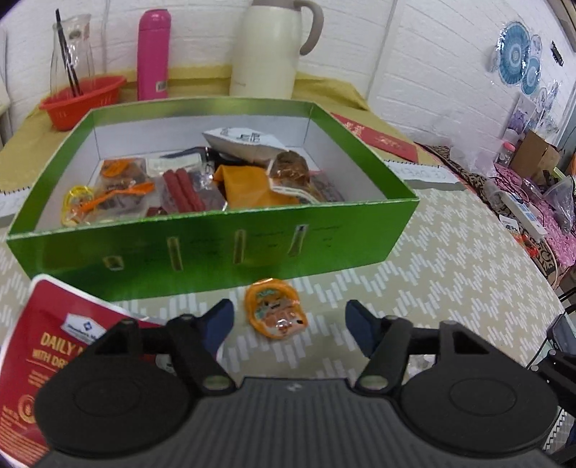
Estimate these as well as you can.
How wide does the small orange snack cup measure (cm)? Roughly is fine. Answer: 4
please estimate depth for the table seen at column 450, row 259
(Unit: cm) Roughly is fine. Answer: 25
Give an estimate of the distance between the table and the small orange snack cup seen at column 275, row 312. (Unit: cm) Roughly is fine. Answer: 20
